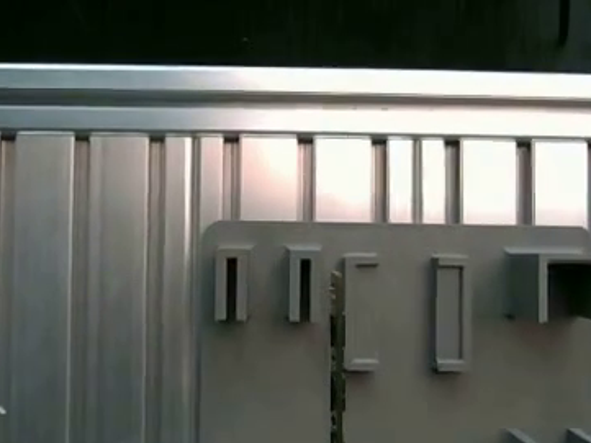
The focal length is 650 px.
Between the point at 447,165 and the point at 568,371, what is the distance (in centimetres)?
12.6

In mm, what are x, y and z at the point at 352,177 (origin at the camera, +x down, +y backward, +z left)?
(-24, -346, -30)

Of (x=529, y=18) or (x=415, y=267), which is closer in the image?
(x=415, y=267)

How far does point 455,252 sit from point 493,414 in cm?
8.7

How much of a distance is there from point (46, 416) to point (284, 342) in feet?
0.425

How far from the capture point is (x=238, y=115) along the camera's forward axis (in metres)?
0.345

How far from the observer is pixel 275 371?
1.095 ft

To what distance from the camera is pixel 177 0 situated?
1.146 metres

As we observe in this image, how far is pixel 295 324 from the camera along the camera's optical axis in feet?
1.099

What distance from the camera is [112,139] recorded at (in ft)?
1.125

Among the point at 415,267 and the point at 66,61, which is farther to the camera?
the point at 66,61

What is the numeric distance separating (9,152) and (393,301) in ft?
0.714

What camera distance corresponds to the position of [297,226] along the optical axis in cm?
33.7

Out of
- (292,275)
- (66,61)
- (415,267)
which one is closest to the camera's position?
(292,275)

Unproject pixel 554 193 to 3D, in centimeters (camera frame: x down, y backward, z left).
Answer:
(-1.5, -35.0, -14.0)

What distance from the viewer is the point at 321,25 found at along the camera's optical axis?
1.151 metres

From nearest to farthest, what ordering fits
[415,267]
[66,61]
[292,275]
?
[292,275] → [415,267] → [66,61]

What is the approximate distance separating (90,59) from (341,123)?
3.010 ft

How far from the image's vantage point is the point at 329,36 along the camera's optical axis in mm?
1151

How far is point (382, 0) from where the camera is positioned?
3.792 ft

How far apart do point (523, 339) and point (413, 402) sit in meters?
0.067

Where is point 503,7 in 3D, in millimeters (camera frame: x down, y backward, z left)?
(-385, -1162, -372)
